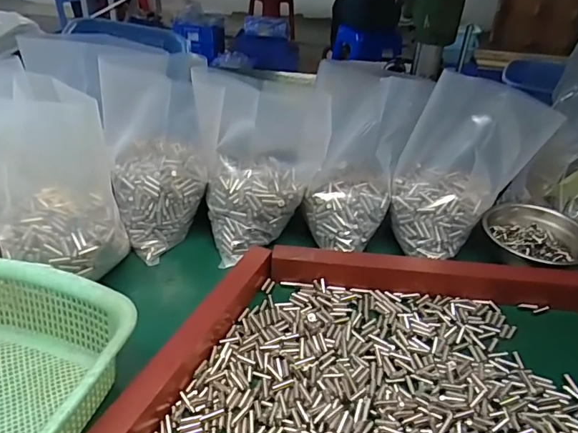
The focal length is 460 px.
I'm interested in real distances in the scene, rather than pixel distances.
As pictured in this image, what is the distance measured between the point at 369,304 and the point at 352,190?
142 mm

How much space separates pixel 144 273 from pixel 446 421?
0.400 meters

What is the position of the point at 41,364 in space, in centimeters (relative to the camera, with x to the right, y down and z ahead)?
(-22.8, 13.6, 41.3)

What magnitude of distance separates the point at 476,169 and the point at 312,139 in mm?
194

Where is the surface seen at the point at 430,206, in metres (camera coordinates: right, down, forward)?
(0.167, -0.011, 0.544)

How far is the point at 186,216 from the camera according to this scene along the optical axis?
57.2 cm

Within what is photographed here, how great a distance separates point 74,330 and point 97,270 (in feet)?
0.292

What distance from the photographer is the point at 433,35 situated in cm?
62.9

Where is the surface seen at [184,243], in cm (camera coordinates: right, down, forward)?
(-13.8, 3.6, 60.2)

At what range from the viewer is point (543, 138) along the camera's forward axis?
56.6 cm

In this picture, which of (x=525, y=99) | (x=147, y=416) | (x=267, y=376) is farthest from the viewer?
(x=525, y=99)

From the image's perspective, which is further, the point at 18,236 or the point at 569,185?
the point at 569,185

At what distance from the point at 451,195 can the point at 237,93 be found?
0.272m

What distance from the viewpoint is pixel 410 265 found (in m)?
0.545

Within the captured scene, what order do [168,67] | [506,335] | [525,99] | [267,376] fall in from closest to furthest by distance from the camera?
[267,376], [506,335], [525,99], [168,67]

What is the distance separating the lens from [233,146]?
21.62 inches

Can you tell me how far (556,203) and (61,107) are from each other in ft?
2.008

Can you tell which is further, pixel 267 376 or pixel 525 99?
pixel 525 99

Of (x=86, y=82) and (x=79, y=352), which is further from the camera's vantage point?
(x=86, y=82)

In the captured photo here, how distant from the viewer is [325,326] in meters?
0.469

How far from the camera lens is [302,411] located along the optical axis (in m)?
0.381

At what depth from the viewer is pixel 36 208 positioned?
503 millimetres

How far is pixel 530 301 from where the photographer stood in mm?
520
